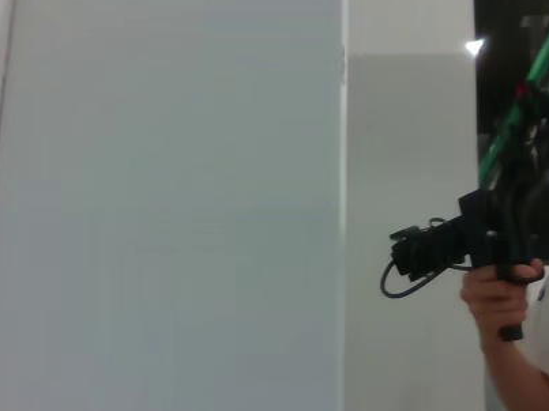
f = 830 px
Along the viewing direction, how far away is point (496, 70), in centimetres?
Somewhere near 474.1 centimetres.

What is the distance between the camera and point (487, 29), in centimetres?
About 462.9 centimetres.

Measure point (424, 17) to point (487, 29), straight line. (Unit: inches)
Roughly 113.6 inches.

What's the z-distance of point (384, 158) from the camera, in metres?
Roughly 1.828 metres from the viewpoint.

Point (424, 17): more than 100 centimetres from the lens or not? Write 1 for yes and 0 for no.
1

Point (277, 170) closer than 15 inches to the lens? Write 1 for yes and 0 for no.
0

